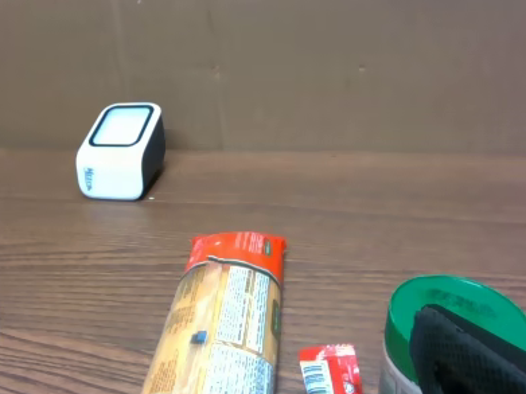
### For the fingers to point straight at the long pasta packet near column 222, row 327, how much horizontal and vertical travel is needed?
The offset is 1.1 cm right and 14.9 cm down.

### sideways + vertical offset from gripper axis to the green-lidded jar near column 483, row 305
To line the gripper up with the green-lidded jar near column 483, row 305 in its own frame, it should move 14.4 cm right and 8.8 cm down.

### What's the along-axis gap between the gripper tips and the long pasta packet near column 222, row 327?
Around 14.8 cm to go.

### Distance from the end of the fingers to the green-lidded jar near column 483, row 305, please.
It measures 19.8 cm.

